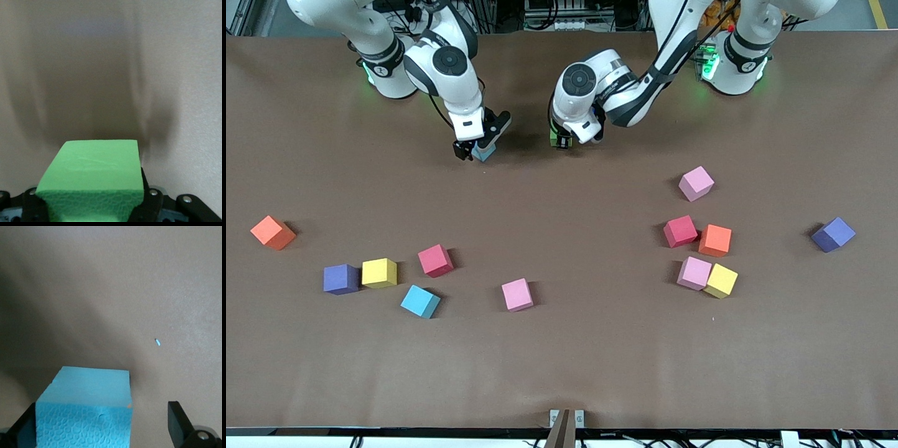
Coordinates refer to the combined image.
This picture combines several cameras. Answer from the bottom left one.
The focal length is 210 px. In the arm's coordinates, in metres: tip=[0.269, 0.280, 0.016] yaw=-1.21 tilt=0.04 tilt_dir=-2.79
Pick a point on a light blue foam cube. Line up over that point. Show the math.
Light blue foam cube: pixel (86, 420)
Spot straight below the gripper: (106, 405)
Gap right in the image ≈ -0.009 m
Gap up in the image ≈ 0.014 m (measured in the arm's xy plane; from this camera angle, the point appears below the landing spot)
Image right, in the arm's axes = (cos(yaw), sin(yaw)) = (cos(-1.21), sin(-1.21)) = (0.353, -0.936)
Image up, in the arm's axes = (-sin(yaw), cos(yaw)) = (0.936, 0.353)
Move = gap right × image right + gap up × image up = -0.009 × (0.353, -0.936) + 0.014 × (0.936, 0.353) = (0.010, 0.013) m
Goal = tip + move = (0.269, 0.280) + (0.010, 0.013) = (0.279, 0.293) m
Distance to move = √(0.010² + 0.013²) = 0.016 m
Lined up before the move (within 0.02 m)? 0.016 < 0.02, so yes
